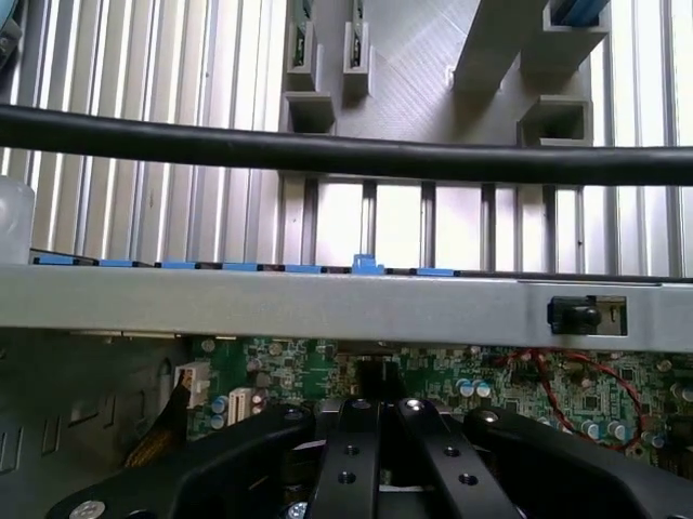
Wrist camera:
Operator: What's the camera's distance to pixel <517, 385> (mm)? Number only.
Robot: 250
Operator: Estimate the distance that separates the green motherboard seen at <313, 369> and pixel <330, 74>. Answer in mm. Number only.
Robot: 196
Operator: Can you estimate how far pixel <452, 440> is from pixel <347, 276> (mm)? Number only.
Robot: 46
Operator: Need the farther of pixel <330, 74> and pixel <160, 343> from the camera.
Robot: pixel <330, 74>
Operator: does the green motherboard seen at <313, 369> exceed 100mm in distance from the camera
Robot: yes
